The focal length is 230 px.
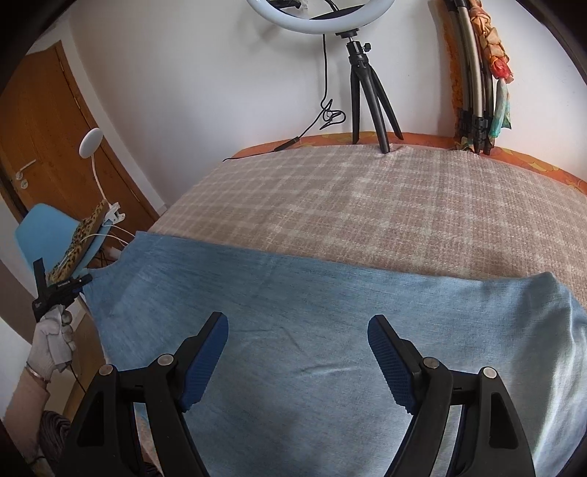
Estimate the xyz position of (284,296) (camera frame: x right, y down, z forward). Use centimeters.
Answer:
(-1.1, 3.8, 20.4)

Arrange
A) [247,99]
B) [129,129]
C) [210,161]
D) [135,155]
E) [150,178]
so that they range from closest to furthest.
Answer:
[247,99] → [210,161] → [129,129] → [135,155] → [150,178]

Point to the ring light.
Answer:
(319, 18)

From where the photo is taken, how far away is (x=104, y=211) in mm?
616

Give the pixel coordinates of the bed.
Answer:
(531, 165)

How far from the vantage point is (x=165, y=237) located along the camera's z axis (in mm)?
400

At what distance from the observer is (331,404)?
130 mm

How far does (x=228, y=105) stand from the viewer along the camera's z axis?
555 mm

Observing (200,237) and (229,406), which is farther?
(200,237)

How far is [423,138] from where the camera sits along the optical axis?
13.66 inches

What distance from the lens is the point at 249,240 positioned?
29.0cm

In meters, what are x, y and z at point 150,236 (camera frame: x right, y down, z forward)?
(-0.333, -0.040, 0.441)

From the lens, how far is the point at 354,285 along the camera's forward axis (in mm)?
186

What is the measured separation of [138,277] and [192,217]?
16.4 centimetres

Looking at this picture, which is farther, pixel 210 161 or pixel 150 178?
pixel 150 178

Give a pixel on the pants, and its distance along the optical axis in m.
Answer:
(293,293), 0.202 m

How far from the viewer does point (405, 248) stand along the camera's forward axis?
201 mm

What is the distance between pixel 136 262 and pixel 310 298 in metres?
0.40

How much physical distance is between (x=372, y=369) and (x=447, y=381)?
0.09 metres

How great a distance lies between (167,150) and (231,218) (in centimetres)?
95.7
